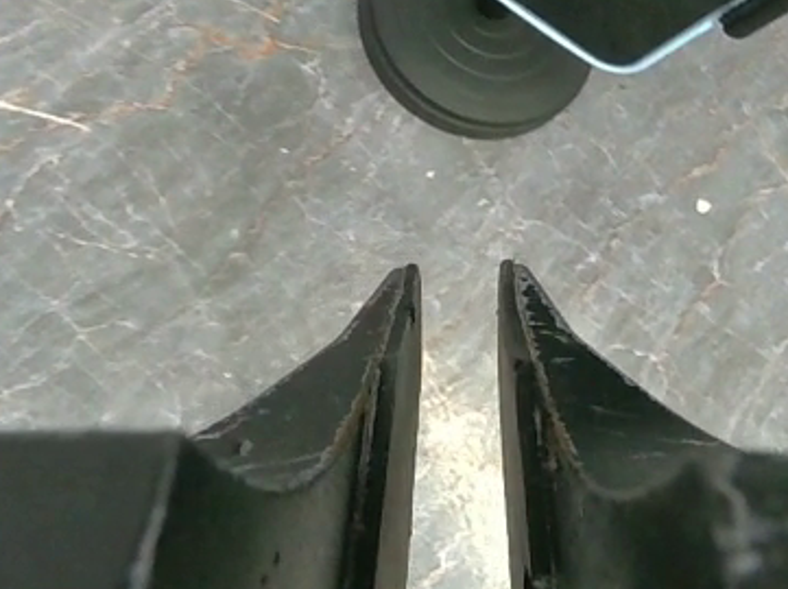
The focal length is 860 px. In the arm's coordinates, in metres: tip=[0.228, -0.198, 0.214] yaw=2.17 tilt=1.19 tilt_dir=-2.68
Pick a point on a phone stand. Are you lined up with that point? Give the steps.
Phone stand: at (461, 51)
Spot straight below the gripper: (302, 369)
Offset right in the image ≈ 0.059 m
Offset up in the image ≈ 0.134 m
Image right, in the arm's axes = (cos(yaw), sin(yaw)) = (cos(2.17), sin(2.17)) = (-0.564, 0.826)
Image up, in the arm's axes = (-sin(yaw), cos(yaw)) = (-0.826, -0.564)
Move = offset right · image right + offset up · image up = 0.059 · (-0.564, 0.826) + 0.134 · (-0.826, -0.564) = (-0.144, -0.027) m
Target = tip + move = (0.228, -0.198) + (-0.144, -0.027) = (0.084, -0.225) m
Length of the move = √((-0.144)² + (-0.027)²) = 0.147 m
Lined up (within 0.02 m)? 0.147 ≥ 0.02, so no
